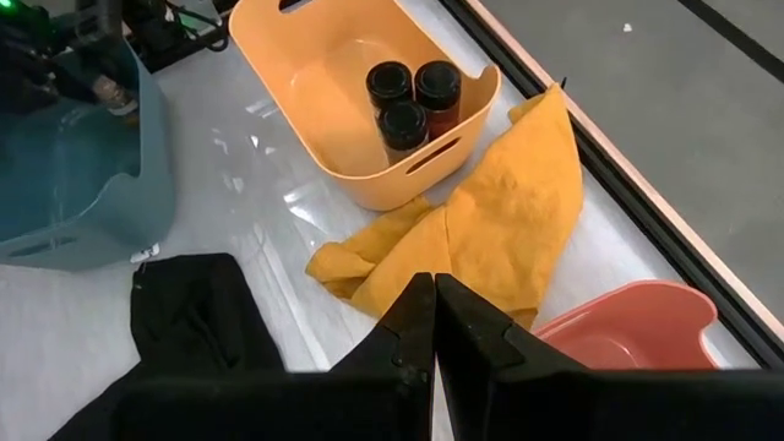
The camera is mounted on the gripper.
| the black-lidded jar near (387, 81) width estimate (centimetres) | 4.4 |
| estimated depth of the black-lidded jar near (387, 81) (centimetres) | 37.6 |
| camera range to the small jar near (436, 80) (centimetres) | 37.1 |
